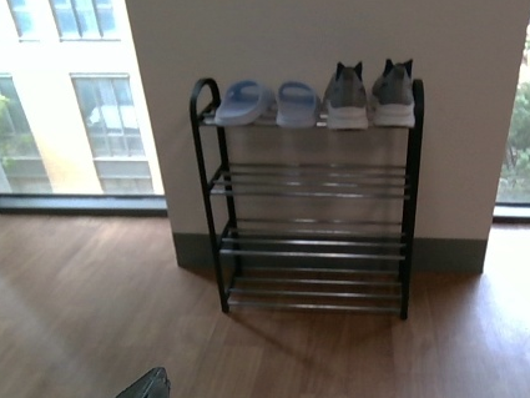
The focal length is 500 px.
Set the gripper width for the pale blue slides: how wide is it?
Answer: I'd say 9.8 centimeters.
